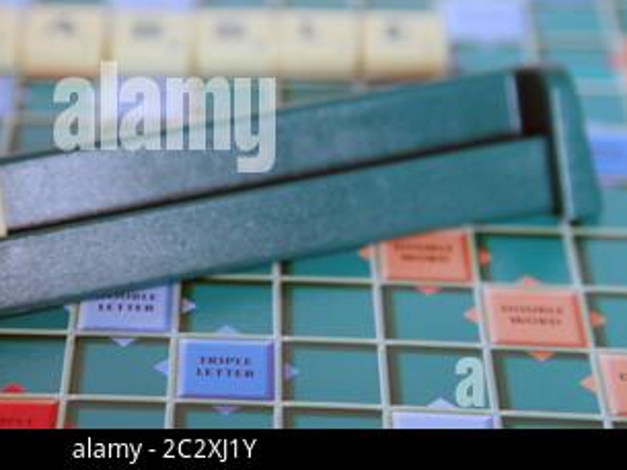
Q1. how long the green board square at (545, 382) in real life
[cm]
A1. about 2.0cm

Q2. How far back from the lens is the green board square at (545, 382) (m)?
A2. about 0.416m

